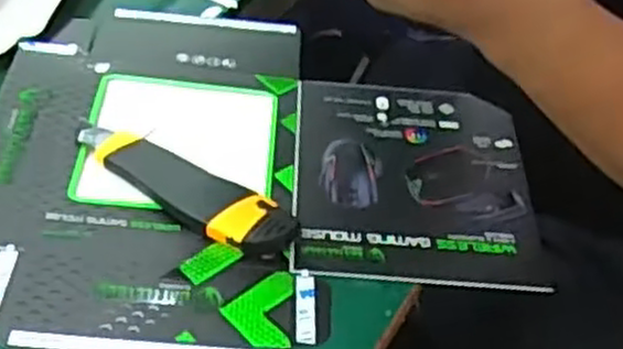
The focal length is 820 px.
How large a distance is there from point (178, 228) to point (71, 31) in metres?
0.217

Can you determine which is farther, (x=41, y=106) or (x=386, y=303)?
(x=41, y=106)

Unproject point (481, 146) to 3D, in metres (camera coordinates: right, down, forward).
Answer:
(0.120, -0.019, 0.586)

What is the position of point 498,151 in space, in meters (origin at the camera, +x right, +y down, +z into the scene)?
(0.131, -0.016, 0.583)

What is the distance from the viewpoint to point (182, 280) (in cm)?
47.8

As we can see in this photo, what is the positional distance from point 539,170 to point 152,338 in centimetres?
37.4

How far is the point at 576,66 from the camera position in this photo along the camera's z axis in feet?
1.436

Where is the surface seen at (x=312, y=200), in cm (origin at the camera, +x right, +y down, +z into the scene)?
(0.1, 1.7, 52.9)

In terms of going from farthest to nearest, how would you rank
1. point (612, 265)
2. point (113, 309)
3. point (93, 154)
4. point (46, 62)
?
point (612, 265)
point (46, 62)
point (93, 154)
point (113, 309)

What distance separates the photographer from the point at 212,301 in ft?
1.542

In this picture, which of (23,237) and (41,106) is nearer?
(23,237)

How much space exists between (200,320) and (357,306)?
0.298 ft

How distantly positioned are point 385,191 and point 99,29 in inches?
10.37

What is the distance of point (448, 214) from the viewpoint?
0.535 metres

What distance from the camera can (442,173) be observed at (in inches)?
22.11

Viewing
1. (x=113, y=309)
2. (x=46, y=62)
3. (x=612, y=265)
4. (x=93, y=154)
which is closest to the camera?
(x=113, y=309)

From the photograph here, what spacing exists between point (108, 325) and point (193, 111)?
18.3 cm

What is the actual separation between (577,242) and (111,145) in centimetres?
38.4

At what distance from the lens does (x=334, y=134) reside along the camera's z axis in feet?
1.889

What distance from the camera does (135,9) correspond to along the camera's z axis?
2.165ft

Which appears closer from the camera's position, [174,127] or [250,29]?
[174,127]

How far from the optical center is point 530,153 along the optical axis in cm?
68.9

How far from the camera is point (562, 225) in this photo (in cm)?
68.3
